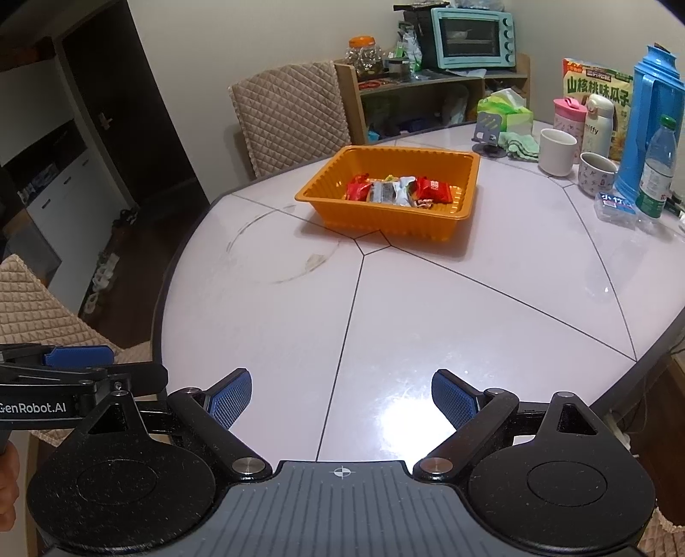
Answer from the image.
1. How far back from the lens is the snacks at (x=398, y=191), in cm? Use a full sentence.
From where the picture was taken, the snacks at (x=398, y=191) is about 53.3 centimetres away.
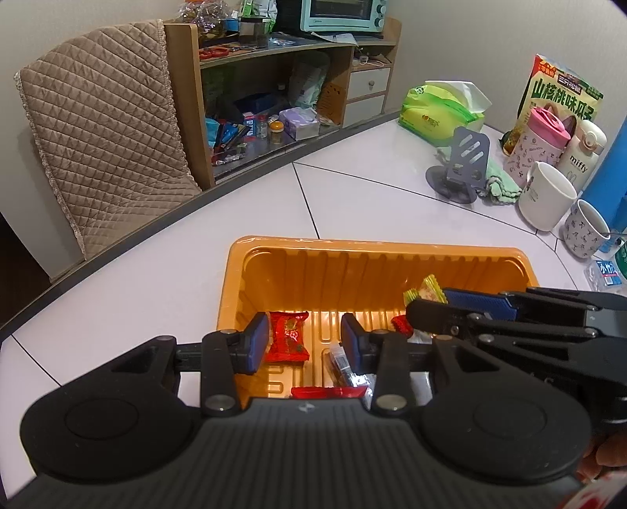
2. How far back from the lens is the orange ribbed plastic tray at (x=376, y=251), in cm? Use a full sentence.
From where the picture was taken, the orange ribbed plastic tray at (x=376, y=251) is about 22.0 centimetres away.
